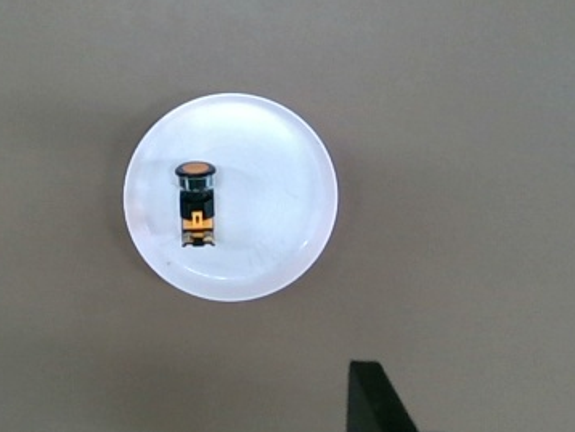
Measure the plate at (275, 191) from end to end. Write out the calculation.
Real size ≈ 18.7 cm
Edges: (156, 123), (304, 272)
Size in pixels = sqrt((304 - 156)^2 + (272 - 123)^2) = 210 px
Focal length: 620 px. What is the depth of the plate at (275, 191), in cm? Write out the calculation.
Depth = focal length * real size / size in pixels = 620 * 18.7 / 210 = 55.2 cm
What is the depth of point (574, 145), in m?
0.55
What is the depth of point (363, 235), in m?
0.56
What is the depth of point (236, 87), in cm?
54.0
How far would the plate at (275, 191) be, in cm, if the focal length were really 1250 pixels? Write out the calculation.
Depth = focal length * real size / size in pixels = 1250 * 18.7 / 210 = 111.3 cm
